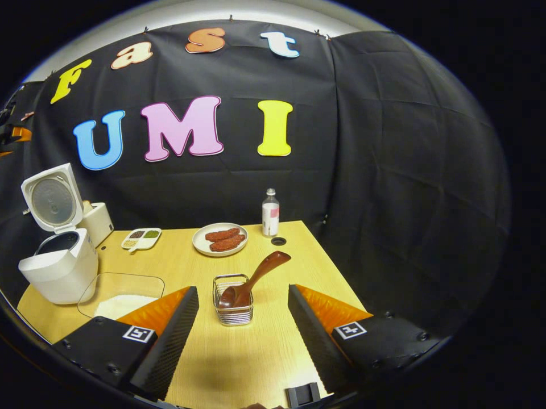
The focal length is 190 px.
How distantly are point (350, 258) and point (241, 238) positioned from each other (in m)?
0.645

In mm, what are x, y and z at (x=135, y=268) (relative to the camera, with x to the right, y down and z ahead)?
(-420, 233, 415)

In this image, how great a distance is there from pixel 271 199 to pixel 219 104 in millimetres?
511

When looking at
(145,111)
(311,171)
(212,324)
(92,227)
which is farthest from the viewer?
(311,171)

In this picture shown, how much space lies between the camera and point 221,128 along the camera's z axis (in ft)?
2.259

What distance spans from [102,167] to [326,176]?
1.139 meters

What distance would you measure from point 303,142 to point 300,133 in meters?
0.056

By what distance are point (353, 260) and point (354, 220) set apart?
9.73 inches

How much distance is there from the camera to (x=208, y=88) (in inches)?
23.51

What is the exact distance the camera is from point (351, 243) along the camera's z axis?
35.43 inches

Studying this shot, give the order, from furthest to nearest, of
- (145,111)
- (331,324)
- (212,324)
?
1. (145,111)
2. (212,324)
3. (331,324)

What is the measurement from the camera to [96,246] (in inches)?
18.03

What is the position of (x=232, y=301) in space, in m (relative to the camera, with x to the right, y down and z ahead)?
(-0.065, 0.198, 0.277)

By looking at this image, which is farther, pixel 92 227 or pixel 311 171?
pixel 311 171

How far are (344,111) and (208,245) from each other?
0.976 meters

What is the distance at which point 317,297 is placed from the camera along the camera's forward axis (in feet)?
0.375

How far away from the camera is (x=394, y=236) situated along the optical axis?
682mm

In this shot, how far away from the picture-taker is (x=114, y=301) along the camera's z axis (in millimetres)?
240

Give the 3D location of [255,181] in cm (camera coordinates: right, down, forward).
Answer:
(-8.0, -12.0, 82.7)

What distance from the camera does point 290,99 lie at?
2.410ft

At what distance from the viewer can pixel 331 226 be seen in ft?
3.335
